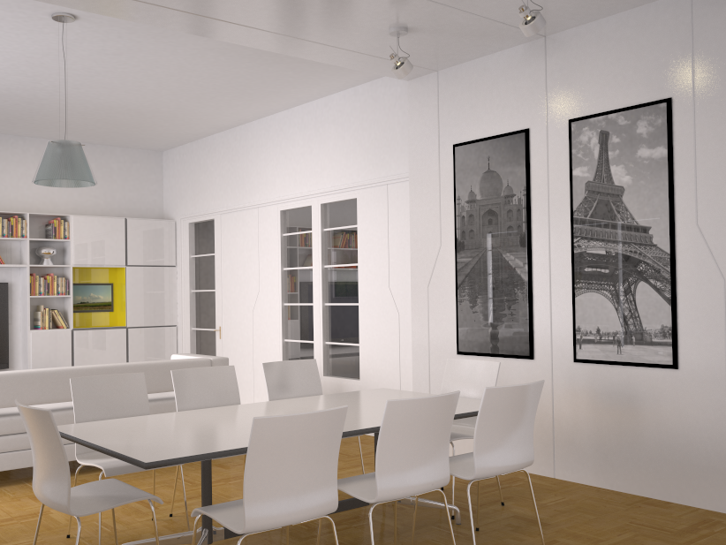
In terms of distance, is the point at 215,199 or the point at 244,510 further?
the point at 215,199

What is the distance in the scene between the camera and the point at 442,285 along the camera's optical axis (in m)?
6.78

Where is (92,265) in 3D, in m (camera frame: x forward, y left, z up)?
(10.09, 3.54, 0.09)

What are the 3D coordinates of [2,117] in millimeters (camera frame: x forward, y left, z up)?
(8889, 4164, 1785)

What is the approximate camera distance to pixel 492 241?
6.36 m

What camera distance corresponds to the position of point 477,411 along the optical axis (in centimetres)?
449

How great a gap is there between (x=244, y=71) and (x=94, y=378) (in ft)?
12.1

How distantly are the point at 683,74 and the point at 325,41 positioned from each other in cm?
252

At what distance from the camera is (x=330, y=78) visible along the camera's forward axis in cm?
762

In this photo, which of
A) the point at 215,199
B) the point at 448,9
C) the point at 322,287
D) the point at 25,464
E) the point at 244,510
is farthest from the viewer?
the point at 215,199

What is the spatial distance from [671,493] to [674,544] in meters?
0.93

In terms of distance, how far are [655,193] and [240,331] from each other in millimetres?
5640

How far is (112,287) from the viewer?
10.5m

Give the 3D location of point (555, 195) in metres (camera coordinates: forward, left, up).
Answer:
(5.92, -1.44, 0.57)

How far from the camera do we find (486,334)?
6.40 m

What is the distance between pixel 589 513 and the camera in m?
4.96

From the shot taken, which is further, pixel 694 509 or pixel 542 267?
pixel 542 267

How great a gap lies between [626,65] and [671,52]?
0.32 meters

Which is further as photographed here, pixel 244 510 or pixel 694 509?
pixel 694 509

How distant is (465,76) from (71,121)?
5006 mm

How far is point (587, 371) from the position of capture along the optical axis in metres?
5.70

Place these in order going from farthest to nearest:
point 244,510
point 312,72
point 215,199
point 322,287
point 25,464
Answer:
point 215,199 > point 322,287 > point 312,72 > point 25,464 > point 244,510

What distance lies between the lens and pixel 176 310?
10.8 metres
